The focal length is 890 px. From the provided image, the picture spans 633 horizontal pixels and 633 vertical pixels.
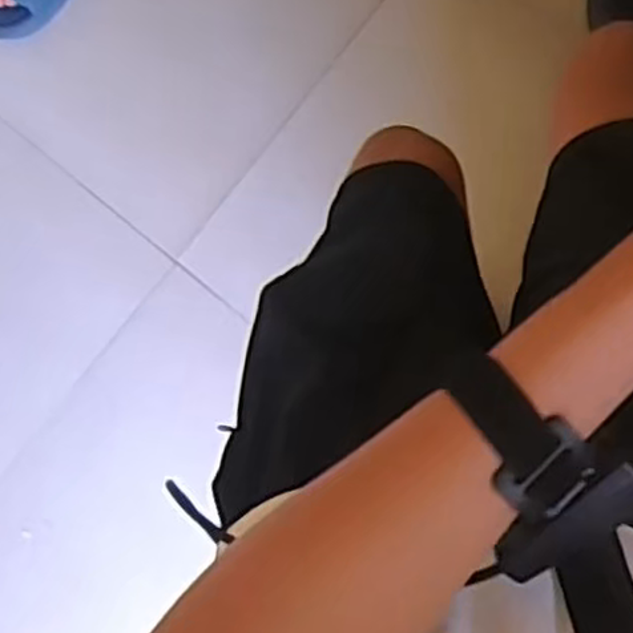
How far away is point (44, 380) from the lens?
1.640 meters

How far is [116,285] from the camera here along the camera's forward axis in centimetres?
162.1

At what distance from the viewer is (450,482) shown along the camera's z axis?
13.40 inches

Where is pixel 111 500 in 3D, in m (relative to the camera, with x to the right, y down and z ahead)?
(-0.291, 0.263, 1.384)

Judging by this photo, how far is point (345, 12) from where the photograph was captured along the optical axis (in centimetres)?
188.6

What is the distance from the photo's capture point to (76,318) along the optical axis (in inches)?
64.38

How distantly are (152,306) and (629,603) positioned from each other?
1.066 meters

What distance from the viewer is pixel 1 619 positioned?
1.355 meters

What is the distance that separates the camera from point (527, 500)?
12.79 inches

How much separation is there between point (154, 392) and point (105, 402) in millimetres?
72

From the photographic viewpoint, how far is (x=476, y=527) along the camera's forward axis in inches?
13.54

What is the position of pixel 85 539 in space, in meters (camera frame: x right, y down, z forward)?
(-0.322, 0.313, 1.373)

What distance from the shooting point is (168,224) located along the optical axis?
6.126 ft

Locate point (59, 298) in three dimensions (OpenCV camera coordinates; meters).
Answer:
(-0.437, -0.038, 1.625)

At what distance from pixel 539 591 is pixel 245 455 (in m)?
0.201
